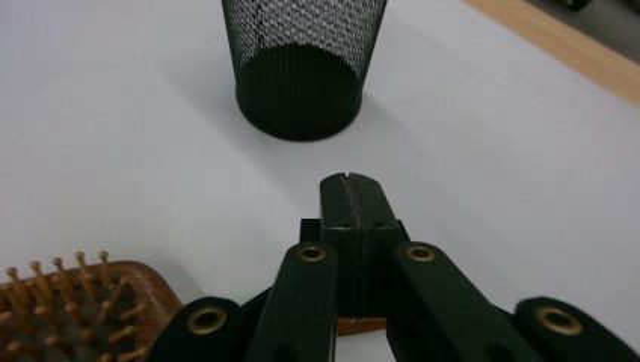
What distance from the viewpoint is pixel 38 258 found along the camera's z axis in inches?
5.98

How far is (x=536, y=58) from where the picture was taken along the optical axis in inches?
10.39

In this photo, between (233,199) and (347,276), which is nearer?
(347,276)

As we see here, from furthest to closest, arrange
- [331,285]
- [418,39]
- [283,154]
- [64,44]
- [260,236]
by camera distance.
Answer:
[418,39], [64,44], [283,154], [260,236], [331,285]

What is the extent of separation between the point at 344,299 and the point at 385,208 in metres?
0.026

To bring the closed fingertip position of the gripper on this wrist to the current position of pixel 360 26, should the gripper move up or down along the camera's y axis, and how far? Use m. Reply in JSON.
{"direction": "up", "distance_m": 0.078}

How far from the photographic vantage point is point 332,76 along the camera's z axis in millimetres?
168

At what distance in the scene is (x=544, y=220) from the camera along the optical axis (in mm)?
192

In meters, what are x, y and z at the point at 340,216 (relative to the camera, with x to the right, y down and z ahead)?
(0.006, 0.009, 0.085)

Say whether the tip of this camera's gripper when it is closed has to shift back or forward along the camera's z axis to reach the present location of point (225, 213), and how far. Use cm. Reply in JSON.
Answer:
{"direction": "forward", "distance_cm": 6.0}

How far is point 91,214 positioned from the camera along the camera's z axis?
6.46 inches

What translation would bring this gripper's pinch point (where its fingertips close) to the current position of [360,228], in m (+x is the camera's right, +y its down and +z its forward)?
(0.001, 0.003, -0.033)

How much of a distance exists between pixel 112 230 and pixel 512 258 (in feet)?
0.689

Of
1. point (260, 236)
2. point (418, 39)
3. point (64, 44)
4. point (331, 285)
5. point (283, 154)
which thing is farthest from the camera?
point (418, 39)

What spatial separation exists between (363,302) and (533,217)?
0.526 feet

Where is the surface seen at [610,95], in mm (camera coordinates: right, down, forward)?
(226, -67, 252)

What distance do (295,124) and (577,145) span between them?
19.4 centimetres

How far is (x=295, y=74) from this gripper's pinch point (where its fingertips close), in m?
0.081

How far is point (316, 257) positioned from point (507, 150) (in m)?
0.192

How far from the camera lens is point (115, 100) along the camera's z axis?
0.199 metres

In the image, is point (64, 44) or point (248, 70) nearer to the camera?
point (248, 70)

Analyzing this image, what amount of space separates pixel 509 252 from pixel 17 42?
0.329m

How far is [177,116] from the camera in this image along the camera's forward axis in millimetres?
199

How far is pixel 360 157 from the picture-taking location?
0.199 metres

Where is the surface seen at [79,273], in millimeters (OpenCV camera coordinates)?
(-101, 39, 137)

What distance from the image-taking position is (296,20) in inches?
5.33

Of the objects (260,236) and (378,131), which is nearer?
(260,236)
